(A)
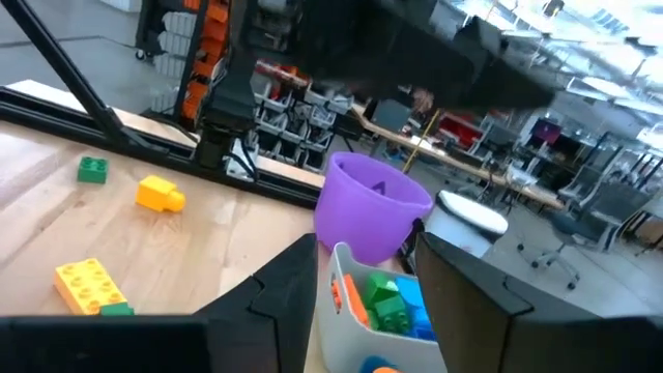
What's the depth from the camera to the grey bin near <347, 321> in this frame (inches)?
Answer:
12.4 inches
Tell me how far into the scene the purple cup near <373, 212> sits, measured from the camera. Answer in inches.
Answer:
18.7 inches
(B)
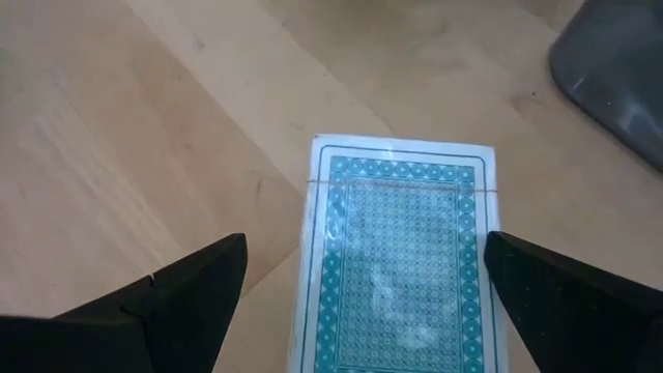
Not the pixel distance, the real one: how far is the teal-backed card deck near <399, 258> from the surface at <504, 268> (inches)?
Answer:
1.4 inches
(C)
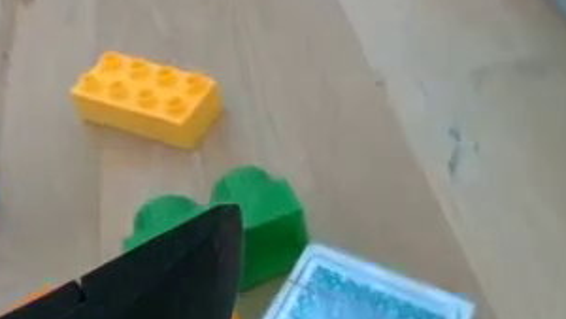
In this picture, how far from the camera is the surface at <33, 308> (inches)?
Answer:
2.9 inches
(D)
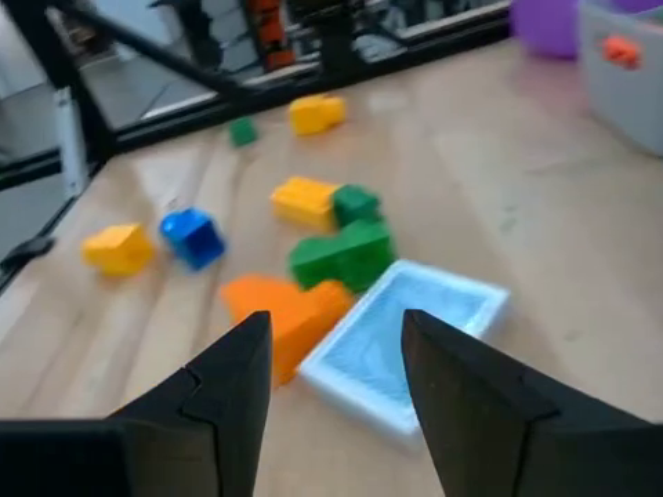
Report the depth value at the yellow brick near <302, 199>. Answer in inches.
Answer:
13.5 inches
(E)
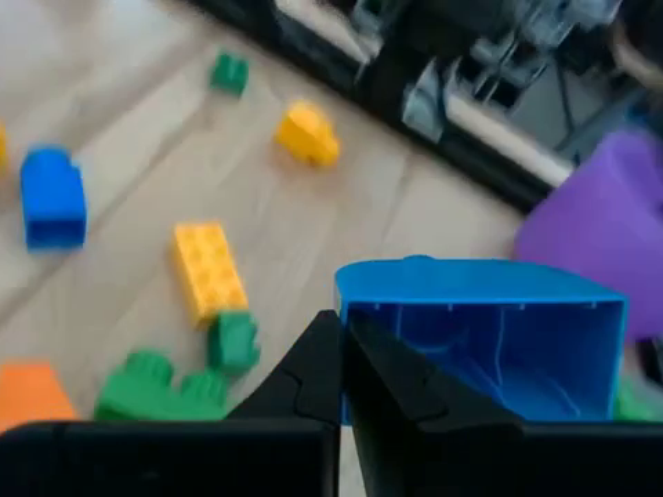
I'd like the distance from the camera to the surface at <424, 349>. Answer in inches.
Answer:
4.9 inches
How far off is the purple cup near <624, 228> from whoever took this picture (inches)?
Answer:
14.1 inches
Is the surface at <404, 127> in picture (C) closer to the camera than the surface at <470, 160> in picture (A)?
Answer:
yes
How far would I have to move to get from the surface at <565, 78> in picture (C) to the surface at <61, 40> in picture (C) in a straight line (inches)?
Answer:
11.1 inches
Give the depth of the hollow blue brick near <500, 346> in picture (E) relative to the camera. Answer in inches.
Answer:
5.1 inches
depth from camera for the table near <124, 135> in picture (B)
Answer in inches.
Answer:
5.4 inches
